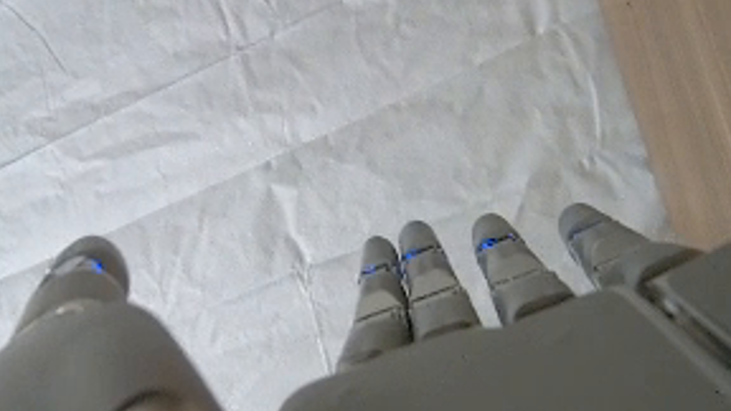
The distance from the surface at (85, 161) to the surface at (407, 90) is 15in.
The distance between the lens and the surface at (407, 90) is 22in.
The surface at (3, 178) has a depth from the camera of 26in.
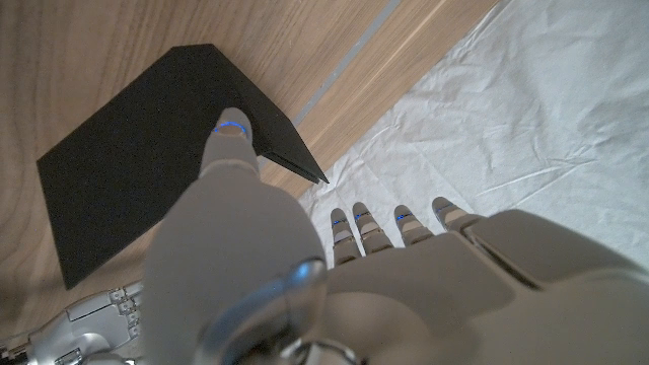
The distance from the album seen at (133, 173) to the surface at (384, 115) is 21in.
The distance between the lens and the album seen at (133, 173) is 7in.
The surface at (133, 278) has a depth from the camera of 20in.
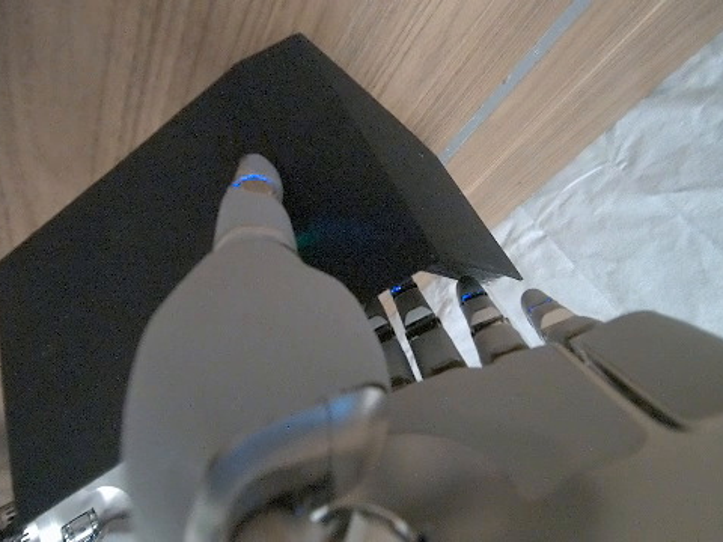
The distance from the surface at (689, 77) to the surface at (404, 21) is 17in.
The distance between the lens and the surface at (404, 21) is 7in.
The surface at (588, 204) has a depth from the camera of 18in.
